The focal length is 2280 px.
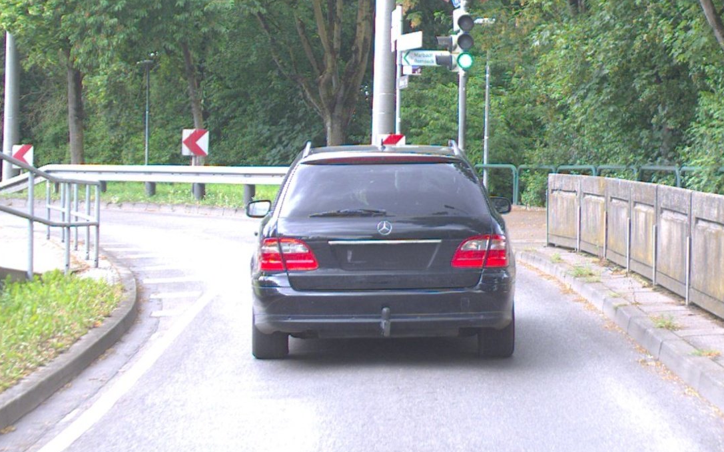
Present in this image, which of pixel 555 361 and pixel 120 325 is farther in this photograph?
pixel 120 325

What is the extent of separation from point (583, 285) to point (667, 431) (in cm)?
1122

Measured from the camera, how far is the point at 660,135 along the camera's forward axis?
39.1 meters

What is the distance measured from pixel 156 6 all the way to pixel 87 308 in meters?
30.5

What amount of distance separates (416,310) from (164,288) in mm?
8849

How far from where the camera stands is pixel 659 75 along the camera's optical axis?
36.1 metres

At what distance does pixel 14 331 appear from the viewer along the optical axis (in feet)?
49.8

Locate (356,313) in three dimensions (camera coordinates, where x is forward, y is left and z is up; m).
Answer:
(14.21, 0.04, -0.54)

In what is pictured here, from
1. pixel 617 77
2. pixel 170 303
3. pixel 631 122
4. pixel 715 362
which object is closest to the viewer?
pixel 715 362

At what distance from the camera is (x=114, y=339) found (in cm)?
1577

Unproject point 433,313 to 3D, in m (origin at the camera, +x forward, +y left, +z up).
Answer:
(14.17, -0.45, -0.54)

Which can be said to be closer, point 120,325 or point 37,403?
point 37,403

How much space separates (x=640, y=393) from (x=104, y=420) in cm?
326

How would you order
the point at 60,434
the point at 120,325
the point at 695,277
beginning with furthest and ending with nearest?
the point at 695,277, the point at 120,325, the point at 60,434

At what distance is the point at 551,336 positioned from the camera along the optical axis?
677 inches

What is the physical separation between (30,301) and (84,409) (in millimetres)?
5039

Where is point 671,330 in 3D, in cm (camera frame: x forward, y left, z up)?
(1628, -222, -75)

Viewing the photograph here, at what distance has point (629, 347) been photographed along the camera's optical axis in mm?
16256

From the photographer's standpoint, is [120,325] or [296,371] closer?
[296,371]

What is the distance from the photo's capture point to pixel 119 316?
17261 millimetres

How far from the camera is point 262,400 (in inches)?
519

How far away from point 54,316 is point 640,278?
6895 mm

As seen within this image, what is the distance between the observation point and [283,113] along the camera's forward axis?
64672mm
